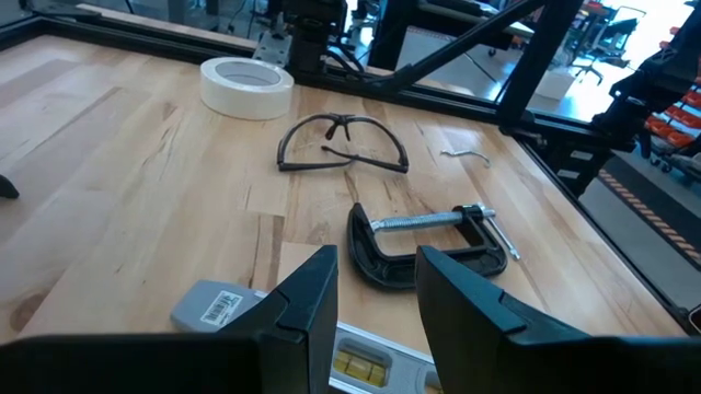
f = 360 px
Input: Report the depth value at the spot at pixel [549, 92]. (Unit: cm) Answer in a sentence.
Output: That's 383.4cm.
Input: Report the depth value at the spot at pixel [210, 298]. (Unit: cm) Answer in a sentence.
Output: That's 21.8cm.
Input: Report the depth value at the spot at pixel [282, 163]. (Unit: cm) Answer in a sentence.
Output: That's 36.4cm.
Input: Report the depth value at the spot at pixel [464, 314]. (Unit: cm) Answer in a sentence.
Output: That's 7.3cm.
